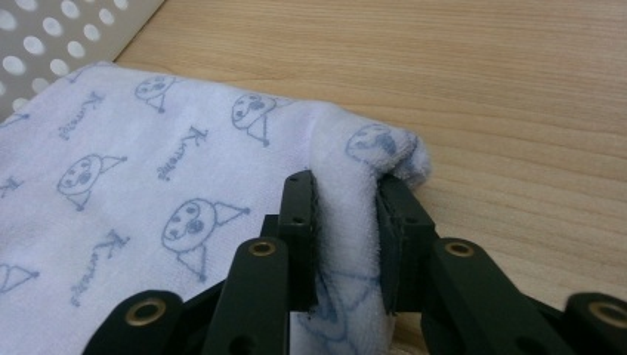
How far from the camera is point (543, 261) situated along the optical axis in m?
0.098

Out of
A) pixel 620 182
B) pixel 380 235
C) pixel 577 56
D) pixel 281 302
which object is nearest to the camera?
pixel 281 302

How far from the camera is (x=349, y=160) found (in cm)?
8.8

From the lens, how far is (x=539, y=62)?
13.3 cm

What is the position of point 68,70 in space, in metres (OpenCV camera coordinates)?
(-0.145, -0.064, 0.190)

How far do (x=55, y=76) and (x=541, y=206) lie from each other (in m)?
0.248

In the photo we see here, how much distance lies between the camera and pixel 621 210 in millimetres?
100

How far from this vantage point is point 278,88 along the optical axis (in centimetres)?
16.4

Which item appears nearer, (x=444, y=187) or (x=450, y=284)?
(x=450, y=284)

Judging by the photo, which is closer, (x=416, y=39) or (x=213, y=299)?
(x=213, y=299)

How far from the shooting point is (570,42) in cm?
13.4

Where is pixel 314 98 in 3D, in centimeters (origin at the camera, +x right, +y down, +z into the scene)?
(0.1, -3.8, 15.4)

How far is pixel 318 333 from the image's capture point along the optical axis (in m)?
0.078

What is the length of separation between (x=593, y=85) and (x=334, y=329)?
0.133 m

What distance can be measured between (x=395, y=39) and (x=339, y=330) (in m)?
0.140

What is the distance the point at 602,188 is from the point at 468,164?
0.041m

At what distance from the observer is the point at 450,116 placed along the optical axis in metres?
0.131

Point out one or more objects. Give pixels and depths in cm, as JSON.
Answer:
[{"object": "towel", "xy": [348, 222], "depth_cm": 8.3}]
